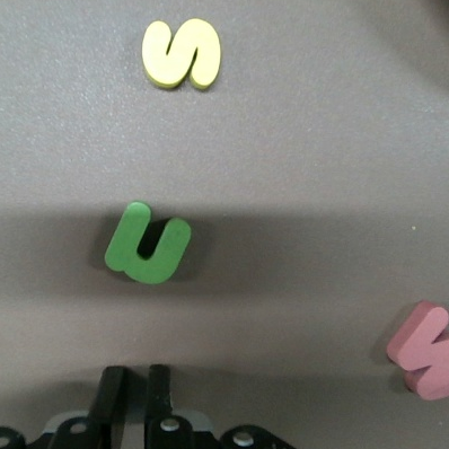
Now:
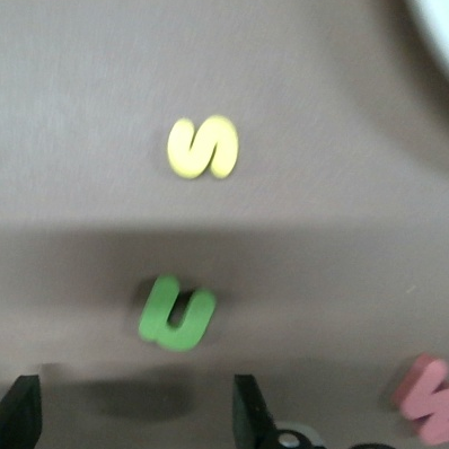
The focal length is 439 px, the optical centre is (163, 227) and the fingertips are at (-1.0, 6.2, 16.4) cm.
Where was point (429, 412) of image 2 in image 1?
[427, 364]
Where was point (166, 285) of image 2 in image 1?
[136, 212]
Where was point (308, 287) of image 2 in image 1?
[298, 221]
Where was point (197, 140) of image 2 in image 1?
[175, 45]
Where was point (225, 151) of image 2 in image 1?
[206, 59]
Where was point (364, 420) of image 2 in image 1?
[357, 370]
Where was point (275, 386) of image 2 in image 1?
[256, 334]
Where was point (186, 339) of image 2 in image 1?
[159, 270]
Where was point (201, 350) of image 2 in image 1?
[176, 287]
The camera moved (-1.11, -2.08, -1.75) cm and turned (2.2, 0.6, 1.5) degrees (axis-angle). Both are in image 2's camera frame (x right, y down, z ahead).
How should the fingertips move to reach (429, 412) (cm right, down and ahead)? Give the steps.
In image 1: (427, 364)
Lens distortion: small
With the camera's turn undone = (427, 364) rotated by (-2.2, -0.6, -1.5) degrees = (428, 375)
Disparity in y = 375 - 412 = -37 px
Pixels from centre = 375 - 227 = 148 px
Depth = (focal length * move down - pixels from centre * move ahead) / disparity = (439 * (-2.08) - 148 * (-1.75)) / (-37) = (-913.12 - (-259)) / (-37) = -654.12 / (-37) = 17.7 cm
Right of the camera ~ 10.9 cm
Down from the camera ~ 7.6 cm
Offset = (right, down, depth) - fingertips = (10.9, 7.6, 17.7) - (-1.0, 6.2, 16.4) = (11.9, 1.4, 1.3) cm
If I closed now, would that point be between the fingertips? no
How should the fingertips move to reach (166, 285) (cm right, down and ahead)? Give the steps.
In image 1: (136, 212)
Lens distortion: small
With the camera's turn undone = (136, 212) rotated by (-2.2, -0.6, -1.5) degrees = (131, 230)
Disparity in y = 230 - 285 = -55 px
Pixels from centre = 230 - 227 = 3 px
Depth = (focal length * move down - pixels from centre * move ahead) / disparity = (439 * (-2.08) - 3 * (-1.75)) / (-55) = (-913.12 - (-5.25)) / (-55) = -907.87 / (-55) = 16.5 cm
Right of the camera = (x - centre x) * depth / focal length = (166 - 163) * 16.5 / 439 = 0.1 cm
Down from the camera = (y - centre y) * depth / focal length = (285 - 227) * 16.5 / 439 = 2.2 cm
Offset = (right, down, depth) - fingertips = (0.1, 2.2, 16.5) - (-1.0, 6.2, 16.4) = (1.1, -4.0, 0.1) cm
If I closed now, would that point be between the fingertips? no
